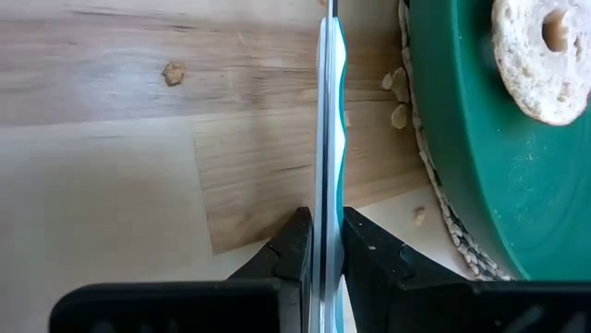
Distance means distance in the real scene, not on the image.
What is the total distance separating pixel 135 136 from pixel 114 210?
2.1 cm

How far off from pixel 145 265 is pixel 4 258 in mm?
30

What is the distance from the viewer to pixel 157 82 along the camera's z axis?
3.35 inches

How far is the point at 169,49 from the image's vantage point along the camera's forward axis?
3.39 inches

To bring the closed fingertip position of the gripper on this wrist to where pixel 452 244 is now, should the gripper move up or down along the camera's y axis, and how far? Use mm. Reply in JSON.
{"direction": "down", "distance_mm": 21}

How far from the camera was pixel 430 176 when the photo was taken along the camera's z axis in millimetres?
145

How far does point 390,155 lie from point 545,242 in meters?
0.117

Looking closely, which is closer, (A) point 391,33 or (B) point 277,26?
(B) point 277,26

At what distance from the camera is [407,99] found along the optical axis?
0.450 feet

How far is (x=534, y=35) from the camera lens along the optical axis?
5.50 inches

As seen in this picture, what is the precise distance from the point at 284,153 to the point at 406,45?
0.078 meters

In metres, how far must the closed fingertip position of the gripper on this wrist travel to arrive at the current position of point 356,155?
0.031

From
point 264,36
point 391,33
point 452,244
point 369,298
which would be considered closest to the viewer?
point 369,298

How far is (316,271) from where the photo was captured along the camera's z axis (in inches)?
3.35

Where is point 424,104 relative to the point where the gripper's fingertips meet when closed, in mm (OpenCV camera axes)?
(38, -44, 3)

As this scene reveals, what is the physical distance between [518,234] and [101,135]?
0.195 m

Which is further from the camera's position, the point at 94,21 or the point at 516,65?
the point at 516,65

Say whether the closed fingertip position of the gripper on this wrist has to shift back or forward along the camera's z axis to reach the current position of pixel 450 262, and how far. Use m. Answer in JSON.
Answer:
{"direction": "forward", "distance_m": 0.049}

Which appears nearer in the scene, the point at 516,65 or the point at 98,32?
the point at 98,32

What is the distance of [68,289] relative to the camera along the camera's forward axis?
0.076 meters

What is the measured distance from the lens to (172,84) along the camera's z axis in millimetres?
87

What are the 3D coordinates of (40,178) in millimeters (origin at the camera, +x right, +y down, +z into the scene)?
(-63, 2, 72)

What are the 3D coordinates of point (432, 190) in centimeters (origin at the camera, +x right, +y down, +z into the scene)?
(6.7, 1.0, 14.8)

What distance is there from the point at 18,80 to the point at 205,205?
54 mm

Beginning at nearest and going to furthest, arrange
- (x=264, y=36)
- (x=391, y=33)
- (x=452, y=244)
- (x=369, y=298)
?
(x=369, y=298) → (x=264, y=36) → (x=391, y=33) → (x=452, y=244)

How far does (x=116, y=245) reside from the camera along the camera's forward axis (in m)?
0.081

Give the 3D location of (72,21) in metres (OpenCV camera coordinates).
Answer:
(-0.057, -0.037, 0.075)
